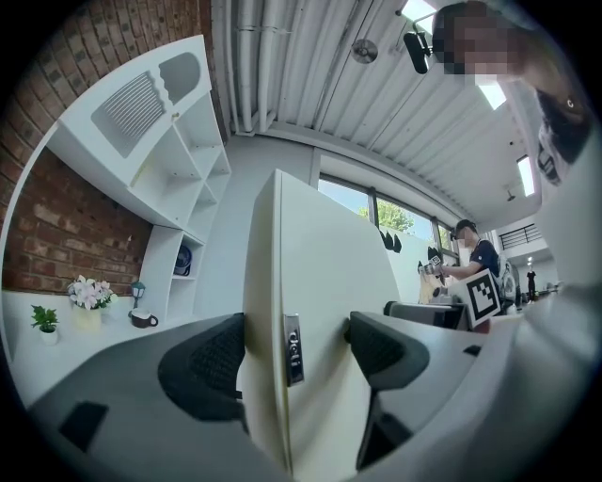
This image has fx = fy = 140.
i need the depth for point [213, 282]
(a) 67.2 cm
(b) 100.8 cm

(b) 100.8 cm

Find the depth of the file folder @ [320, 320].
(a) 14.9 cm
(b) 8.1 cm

(b) 8.1 cm

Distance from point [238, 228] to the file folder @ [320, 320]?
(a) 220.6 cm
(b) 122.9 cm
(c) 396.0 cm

(b) 122.9 cm

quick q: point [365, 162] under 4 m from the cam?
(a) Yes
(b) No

(a) Yes

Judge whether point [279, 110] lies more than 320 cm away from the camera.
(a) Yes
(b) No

(b) No

